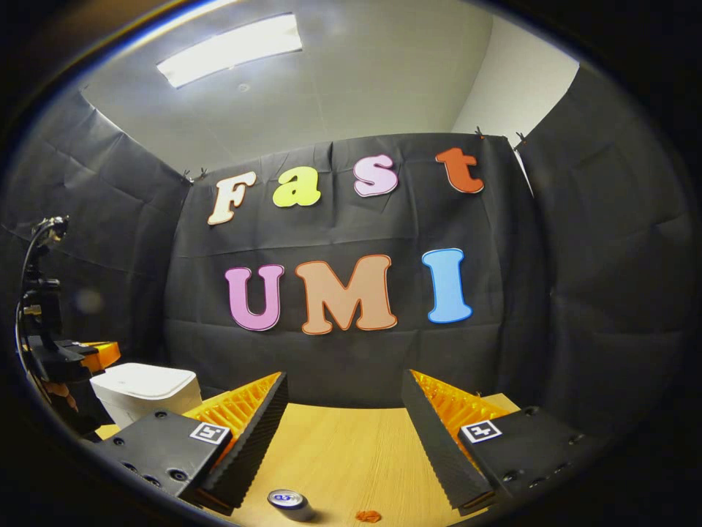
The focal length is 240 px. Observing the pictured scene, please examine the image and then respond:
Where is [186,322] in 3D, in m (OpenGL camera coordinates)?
(-0.801, -0.308, -0.947)

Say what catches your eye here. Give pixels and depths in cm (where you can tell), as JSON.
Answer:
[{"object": "pop can", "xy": [288, 501]}, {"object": "small orange scrap", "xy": [368, 515]}, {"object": "closed lid", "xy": [142, 379]}, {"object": "wooden desktop", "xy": [346, 454], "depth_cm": 41.4}]

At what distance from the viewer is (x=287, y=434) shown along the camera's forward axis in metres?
0.517

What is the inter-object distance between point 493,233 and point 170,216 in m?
1.603

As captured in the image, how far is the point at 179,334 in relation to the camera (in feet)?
3.068

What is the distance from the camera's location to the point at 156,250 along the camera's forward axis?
3.137ft

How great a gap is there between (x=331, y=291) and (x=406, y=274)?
0.285 m

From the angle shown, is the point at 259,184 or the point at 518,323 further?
the point at 259,184

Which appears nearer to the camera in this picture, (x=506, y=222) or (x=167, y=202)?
(x=506, y=222)

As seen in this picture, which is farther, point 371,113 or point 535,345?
point 371,113

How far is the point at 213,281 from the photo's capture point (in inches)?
38.81

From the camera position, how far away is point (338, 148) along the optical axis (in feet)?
3.671

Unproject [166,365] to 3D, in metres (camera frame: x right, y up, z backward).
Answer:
(-0.988, -0.594, -0.891)

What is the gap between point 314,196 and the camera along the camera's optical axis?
1.030m

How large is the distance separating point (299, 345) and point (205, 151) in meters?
2.641

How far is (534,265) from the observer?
0.775 meters

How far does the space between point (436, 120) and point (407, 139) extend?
1534 millimetres

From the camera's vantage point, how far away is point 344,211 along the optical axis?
0.982m
